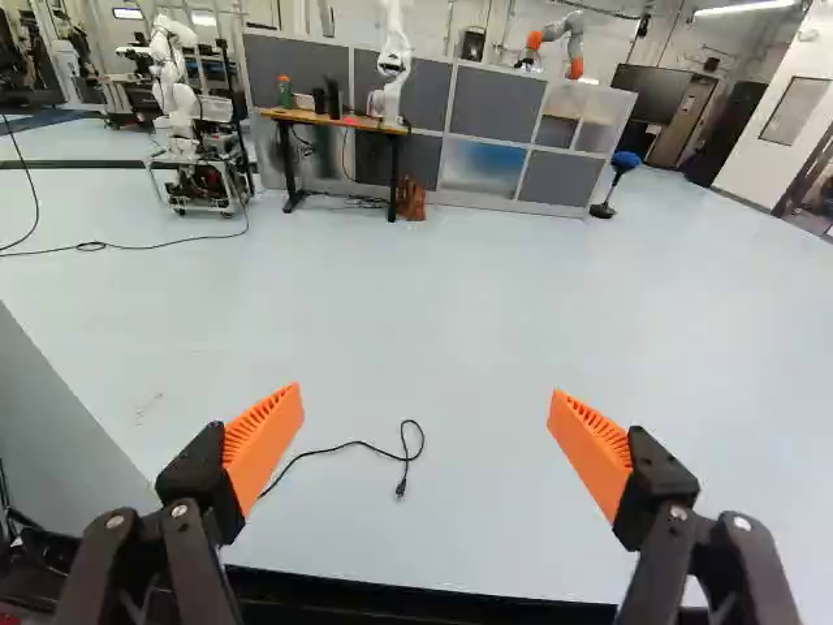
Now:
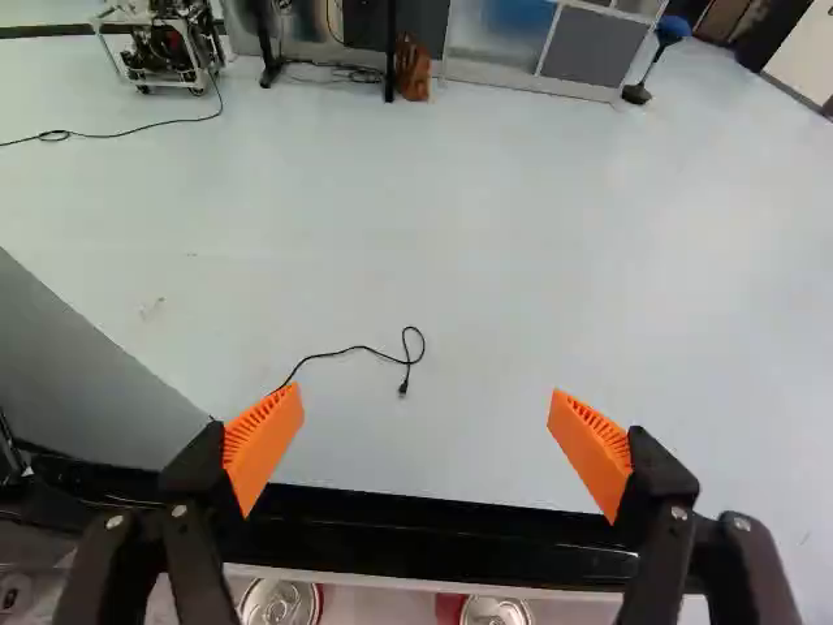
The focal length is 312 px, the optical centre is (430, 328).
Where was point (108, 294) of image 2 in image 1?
[109, 390]
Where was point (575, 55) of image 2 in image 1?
[546, 184]
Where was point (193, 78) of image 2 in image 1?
[225, 205]
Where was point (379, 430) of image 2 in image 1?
[373, 541]
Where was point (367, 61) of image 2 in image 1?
[374, 193]
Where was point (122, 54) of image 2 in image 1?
[167, 184]
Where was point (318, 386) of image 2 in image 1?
[311, 484]
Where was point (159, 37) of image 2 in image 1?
[201, 173]
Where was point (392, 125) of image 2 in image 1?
[394, 240]
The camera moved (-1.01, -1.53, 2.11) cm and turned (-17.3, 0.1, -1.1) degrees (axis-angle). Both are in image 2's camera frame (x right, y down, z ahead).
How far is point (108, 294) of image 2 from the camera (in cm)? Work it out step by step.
Match in image 1: (109, 390)
Lens distortion: too large to triangulate
Depth ≈ 115.9 cm
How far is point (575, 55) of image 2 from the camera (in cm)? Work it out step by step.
Match in image 1: (546, 184)
Lens distortion: small
With the camera's turn undone = (546, 184) rotated by (17.3, -0.1, 1.1) degrees = (575, 50)
Shift in y = 50 - 55 = -5 px, too small to triangulate
Depth ≈ 263.5 cm
